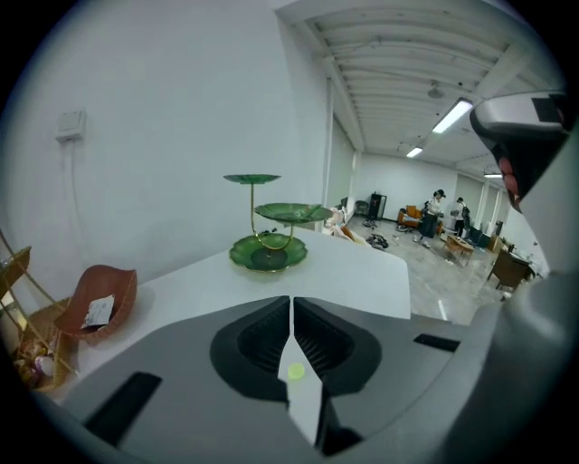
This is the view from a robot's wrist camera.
is the surface at (190, 139) more distant from the lens than the surface at (389, 207)
(Y/N) N
Give me the depth of the surface at (337, 125). About 2.20m
Of the surface at (408, 260) and the surface at (189, 149), which sits deeper in the scene? The surface at (408, 260)
camera distance: the surface at (207, 191) less than the surface at (396, 190)? (Y/N) Y
